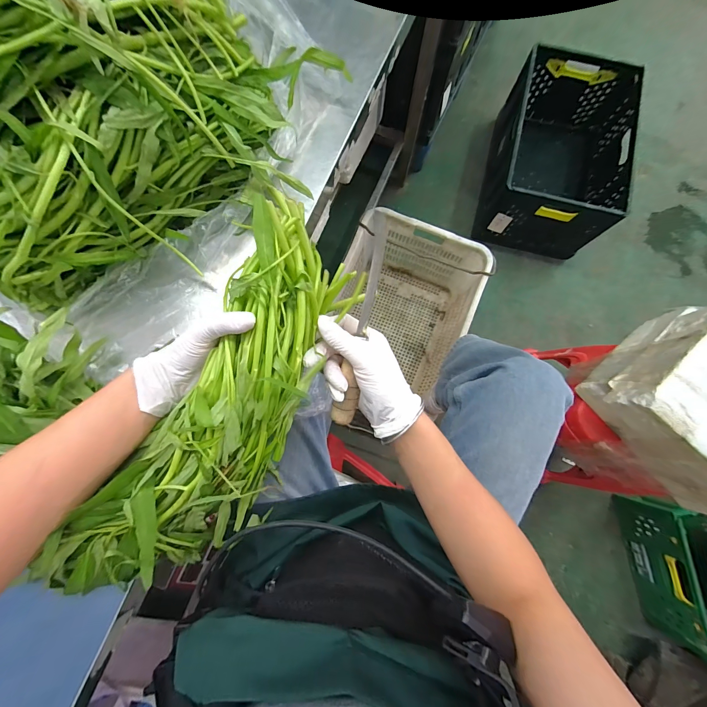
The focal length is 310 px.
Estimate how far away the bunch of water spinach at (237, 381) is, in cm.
27.6
